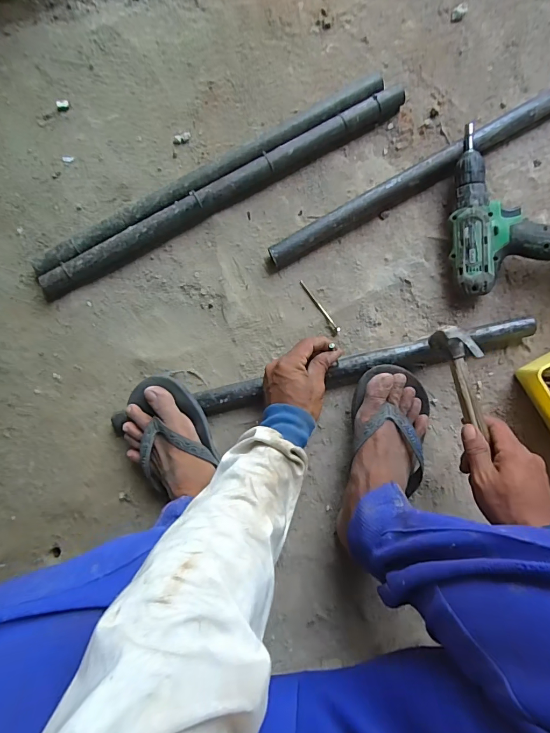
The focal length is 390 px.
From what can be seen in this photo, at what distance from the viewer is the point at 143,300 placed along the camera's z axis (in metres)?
0.592

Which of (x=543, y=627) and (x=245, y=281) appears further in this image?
(x=245, y=281)

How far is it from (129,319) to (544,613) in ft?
1.860

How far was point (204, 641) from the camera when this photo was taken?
26.1cm

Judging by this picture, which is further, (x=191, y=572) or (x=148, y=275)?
(x=148, y=275)

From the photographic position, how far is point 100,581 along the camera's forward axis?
327mm

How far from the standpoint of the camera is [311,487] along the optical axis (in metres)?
0.560

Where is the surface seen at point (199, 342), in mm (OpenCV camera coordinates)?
(-113, -36, 581)

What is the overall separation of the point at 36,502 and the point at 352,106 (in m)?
0.744

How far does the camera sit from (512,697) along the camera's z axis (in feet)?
0.670

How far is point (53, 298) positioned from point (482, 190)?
0.632 m

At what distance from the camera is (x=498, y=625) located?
0.230 metres

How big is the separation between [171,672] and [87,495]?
16.82 inches

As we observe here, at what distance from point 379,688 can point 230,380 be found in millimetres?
383

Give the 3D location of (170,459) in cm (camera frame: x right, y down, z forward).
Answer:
(-13.4, 11.9, 49.6)

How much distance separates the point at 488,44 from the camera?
1.931 ft

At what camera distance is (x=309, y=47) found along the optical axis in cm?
60.3

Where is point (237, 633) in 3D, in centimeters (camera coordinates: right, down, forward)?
(-2.7, 19.1, 27.7)

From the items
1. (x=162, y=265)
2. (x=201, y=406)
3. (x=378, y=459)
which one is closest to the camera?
(x=378, y=459)

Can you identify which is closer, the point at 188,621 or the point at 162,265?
the point at 188,621

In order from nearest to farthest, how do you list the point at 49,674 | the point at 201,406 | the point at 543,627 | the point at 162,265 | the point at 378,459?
the point at 543,627, the point at 49,674, the point at 378,459, the point at 201,406, the point at 162,265

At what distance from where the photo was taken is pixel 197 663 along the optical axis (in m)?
0.229

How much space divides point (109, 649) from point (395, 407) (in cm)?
38.5
